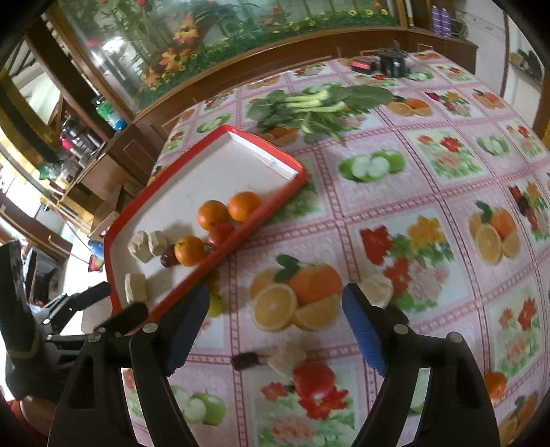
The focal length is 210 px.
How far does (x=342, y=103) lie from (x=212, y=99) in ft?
1.231

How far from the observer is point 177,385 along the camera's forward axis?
17.1 cm

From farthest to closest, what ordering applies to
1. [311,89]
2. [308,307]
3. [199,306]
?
[311,89]
[308,307]
[199,306]

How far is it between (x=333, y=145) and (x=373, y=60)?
1.104ft

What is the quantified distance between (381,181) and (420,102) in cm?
21.9

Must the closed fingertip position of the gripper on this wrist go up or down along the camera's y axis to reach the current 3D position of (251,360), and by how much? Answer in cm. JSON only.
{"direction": "down", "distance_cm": 7.8}

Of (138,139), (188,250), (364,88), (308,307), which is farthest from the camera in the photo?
(138,139)

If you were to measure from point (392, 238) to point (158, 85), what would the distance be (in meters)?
1.326

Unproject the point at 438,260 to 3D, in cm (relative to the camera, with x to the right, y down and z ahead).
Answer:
(15.5, 2.9, 15.3)

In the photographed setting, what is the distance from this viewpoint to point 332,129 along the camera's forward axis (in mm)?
269

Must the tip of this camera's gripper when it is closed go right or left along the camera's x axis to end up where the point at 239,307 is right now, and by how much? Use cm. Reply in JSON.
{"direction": "left", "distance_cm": 3.4}

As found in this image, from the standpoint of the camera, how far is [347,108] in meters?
0.292

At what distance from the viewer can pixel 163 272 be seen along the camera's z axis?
0.240 m

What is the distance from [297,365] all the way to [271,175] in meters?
0.216

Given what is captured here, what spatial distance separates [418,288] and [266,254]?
153 mm

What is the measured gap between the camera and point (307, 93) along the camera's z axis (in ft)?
1.164

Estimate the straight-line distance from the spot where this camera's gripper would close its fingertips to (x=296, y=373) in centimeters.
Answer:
7.7

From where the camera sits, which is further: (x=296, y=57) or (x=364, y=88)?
(x=296, y=57)

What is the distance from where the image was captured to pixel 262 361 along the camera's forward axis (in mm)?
167

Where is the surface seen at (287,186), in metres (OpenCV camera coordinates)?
(0.014, -0.044, 0.211)

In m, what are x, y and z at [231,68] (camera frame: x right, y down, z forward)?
(-0.218, -0.846, 0.866)

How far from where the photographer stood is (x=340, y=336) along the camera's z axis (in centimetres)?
15.7

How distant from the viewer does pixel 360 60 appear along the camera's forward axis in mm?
329

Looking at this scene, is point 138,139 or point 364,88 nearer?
point 364,88

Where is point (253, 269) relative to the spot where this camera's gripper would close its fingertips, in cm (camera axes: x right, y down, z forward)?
(-2.1, 0.5, 8.5)

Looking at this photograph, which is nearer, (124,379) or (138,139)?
(124,379)

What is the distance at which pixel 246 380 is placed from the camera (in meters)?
0.160
